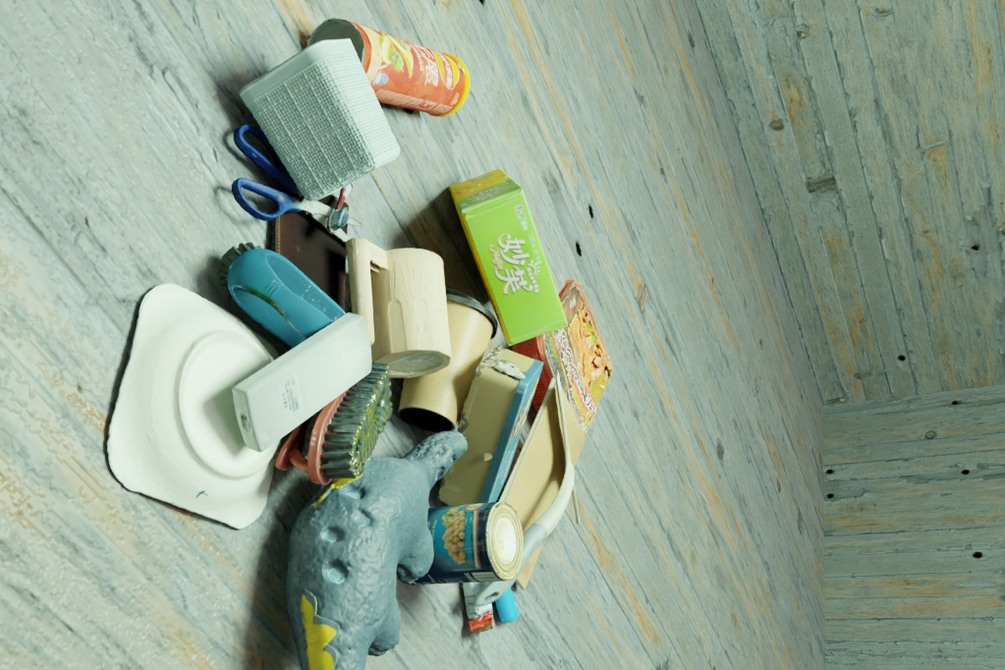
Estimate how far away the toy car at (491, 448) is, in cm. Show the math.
Edge pixels: (515, 393), (493, 492)
Real size ~ 11.6 cm
Size in the image = sqrt((515 - 493)**2 + (492 - 393)**2) = 101 px
Focal length ~ 900 px
Depth = focal length * real size / size in the image = 900 * 11.6 / 101 = 103.4 cm
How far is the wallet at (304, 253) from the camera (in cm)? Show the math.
Edge pixels: (268, 227), (348, 294)
Real size ~ 9.6 cm
Size in the image = sqrt((348 - 268)**2 + (294 - 227)**2) = 104 px
Depth = focal length * real size / size in the image = 900 * 9.6 / 104 = 83.1 cm
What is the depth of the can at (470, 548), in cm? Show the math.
Edge pixels: (432, 543), (524, 543)
Real size ~ 8.9 cm
Size in the image = 524 - 432 = 92 px
Depth = focal length * real size / size in the image = 900 * 8.9 / 92 = 87.1 cm
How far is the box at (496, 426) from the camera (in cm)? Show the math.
Edge pixels: (514, 351), (466, 504)
Real size ~ 16.7 cm
Size in the image = sqrt((514 - 466)**2 + (504 - 351)**2) = 160 px
Depth = focal length * real size / size in the image = 900 * 16.7 / 160 = 93.9 cm
